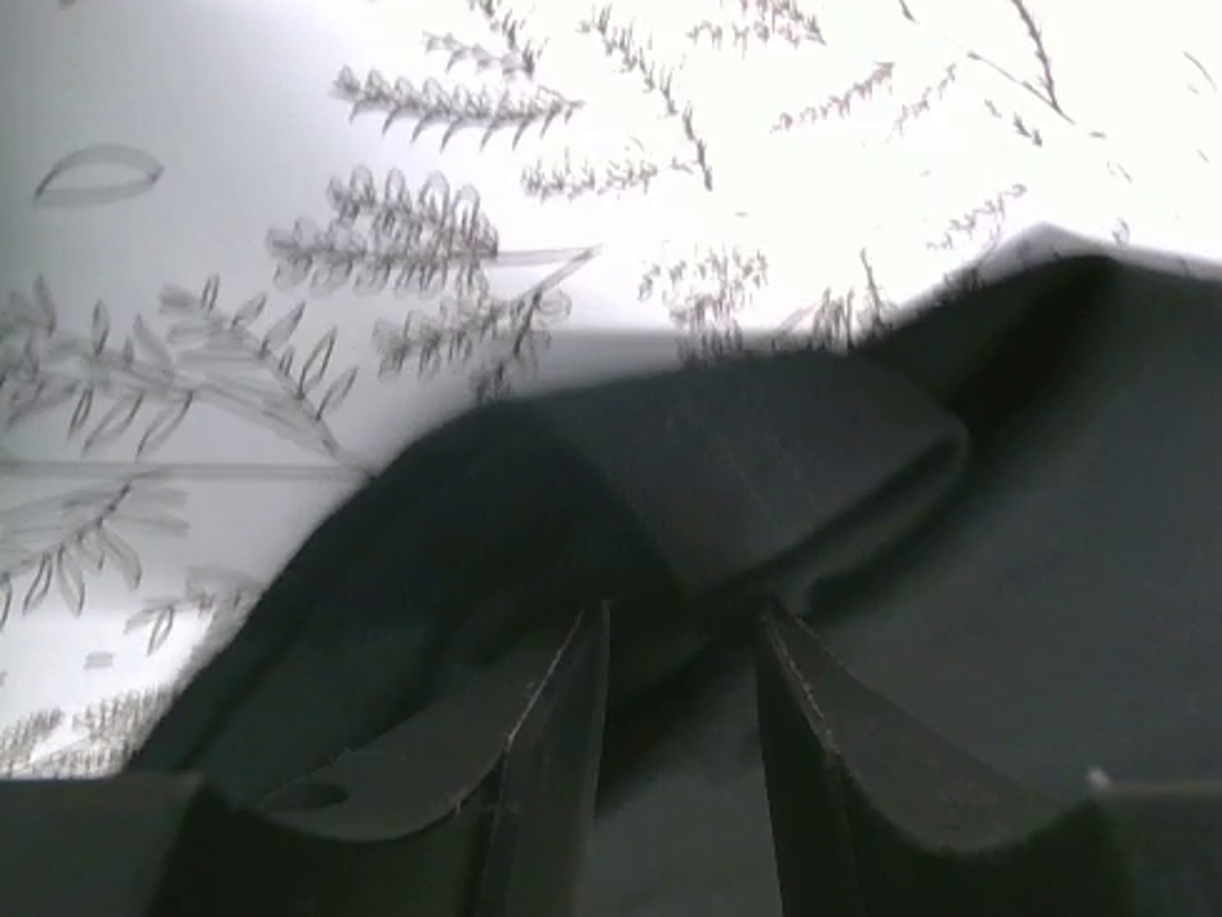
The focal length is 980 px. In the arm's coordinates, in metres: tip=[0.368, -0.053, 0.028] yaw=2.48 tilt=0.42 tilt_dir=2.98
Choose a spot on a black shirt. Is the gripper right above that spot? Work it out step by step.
Black shirt: at (728, 475)
Spot straight below the gripper: (673, 617)
Error right in the picture ≈ 0.010 m
Error up in the picture ≈ 0.022 m
Picture right, in the arm's axes = (cos(yaw), sin(yaw)) = (cos(2.48), sin(2.48)) = (-0.789, 0.614)
Picture up, in the arm's axes = (-sin(yaw), cos(yaw)) = (-0.614, -0.789)
Move = error right * picture right + error up * picture up = 0.010 * (-0.789, 0.614) + 0.022 * (-0.614, -0.789) = (-0.021, -0.011) m
New position = tip + move = (0.368, -0.053) + (-0.021, -0.011) = (0.347, -0.064) m
Distance to move = sqrt((-0.021)^2 + (-0.011)^2) = 0.024 m
Lined up (within 0.02 m)? 0.024 >= 0.02, so no
